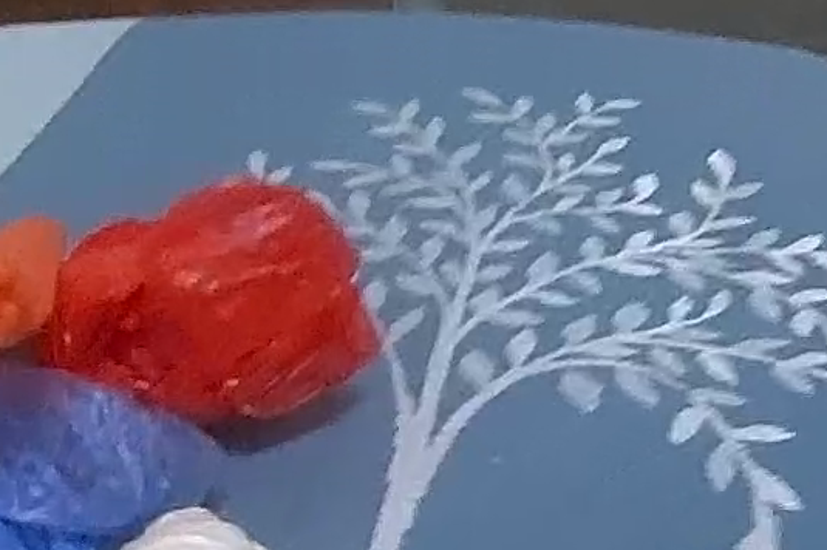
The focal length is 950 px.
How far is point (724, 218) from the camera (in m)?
0.249
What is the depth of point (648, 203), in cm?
25.8
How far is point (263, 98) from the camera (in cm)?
32.7
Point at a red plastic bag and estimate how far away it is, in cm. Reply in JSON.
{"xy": [228, 305], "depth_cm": 17.6}
